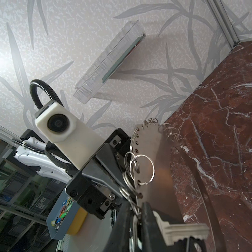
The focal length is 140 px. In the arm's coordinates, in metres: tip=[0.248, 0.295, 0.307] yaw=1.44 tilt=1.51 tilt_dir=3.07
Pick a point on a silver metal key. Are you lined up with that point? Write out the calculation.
Silver metal key: pixel (183, 231)
Going straight down, the gripper lands at: (135, 210)
Error right in the picture: about 0.018 m
Error up in the picture: about -0.010 m
Picture right, in the arm's axes = (cos(yaw), sin(yaw)) = (cos(1.44), sin(1.44)) = (0.130, 0.991)
Picture up, in the arm's axes = (-sin(yaw), cos(yaw)) = (-0.991, 0.130)
Move = error right * picture right + error up * picture up = 0.018 * (0.130, 0.991) + (-0.010) * (-0.991, 0.130) = (0.012, 0.017) m
Target = tip + move = (0.248, 0.295) + (0.012, 0.017) = (0.260, 0.312) m
Distance to move = sqrt(0.012^2 + 0.017^2) = 0.021 m
Lined up (within 0.02 m)? 0.021 >= 0.02, so no
